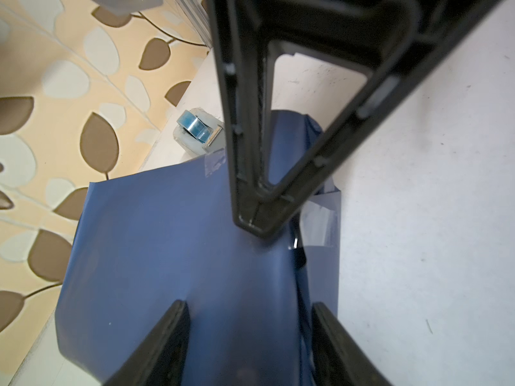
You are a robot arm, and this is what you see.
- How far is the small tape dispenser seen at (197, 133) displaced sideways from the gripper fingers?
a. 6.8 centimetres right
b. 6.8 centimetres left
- b
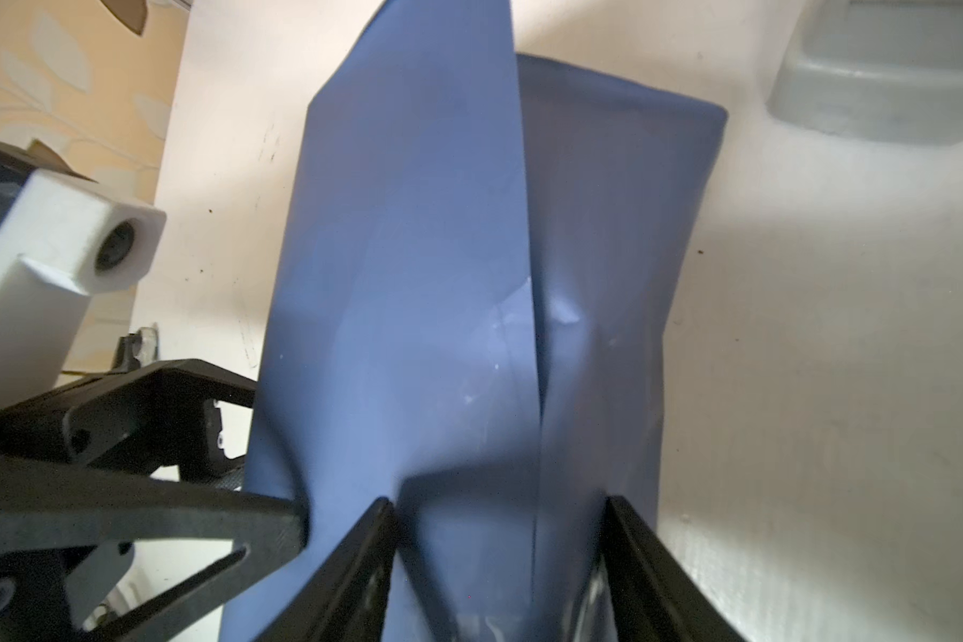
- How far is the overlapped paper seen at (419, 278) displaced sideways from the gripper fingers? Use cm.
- 2.0 centimetres left.
